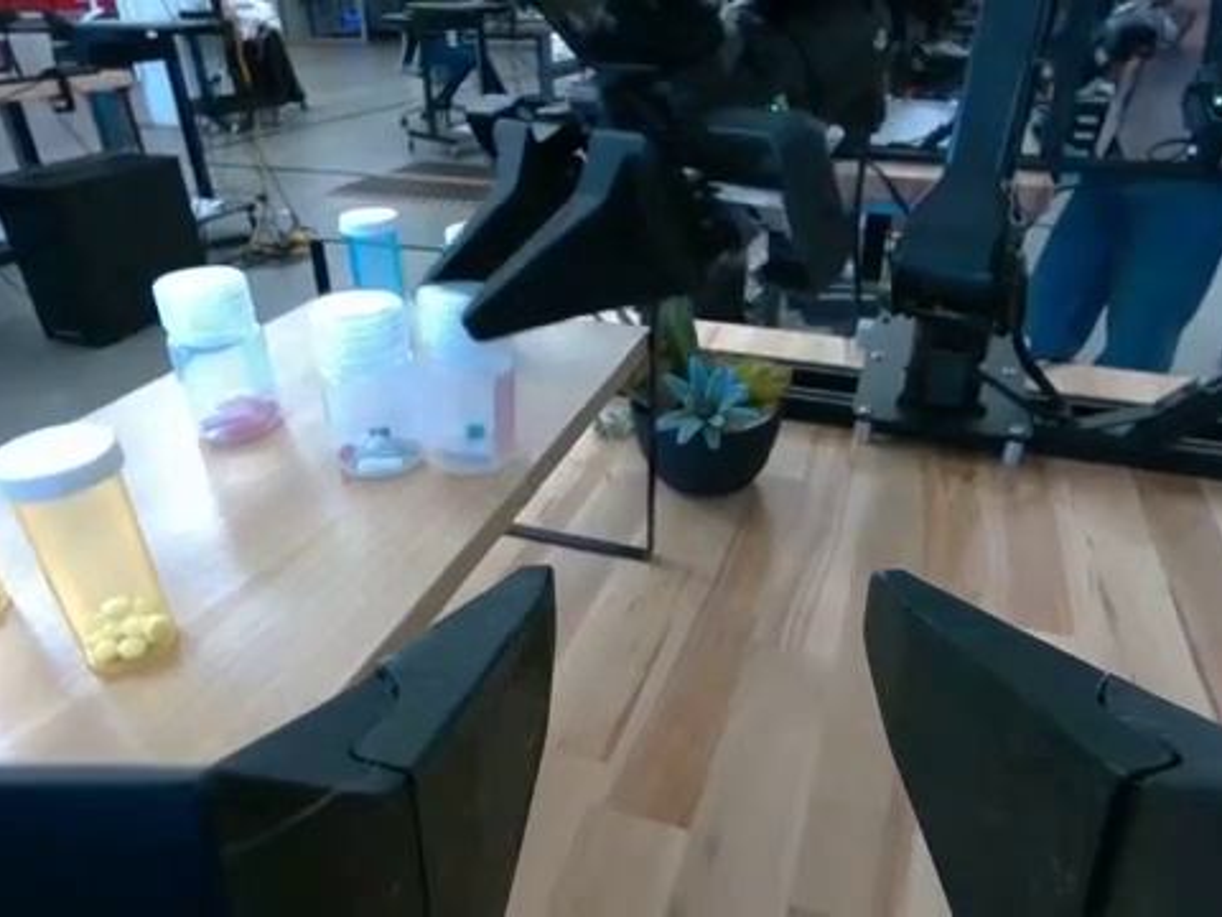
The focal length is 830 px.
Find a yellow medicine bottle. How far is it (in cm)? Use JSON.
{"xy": [54, 469], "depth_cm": 18.9}
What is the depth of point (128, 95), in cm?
348.1
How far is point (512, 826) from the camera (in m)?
0.08
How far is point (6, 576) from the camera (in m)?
0.26
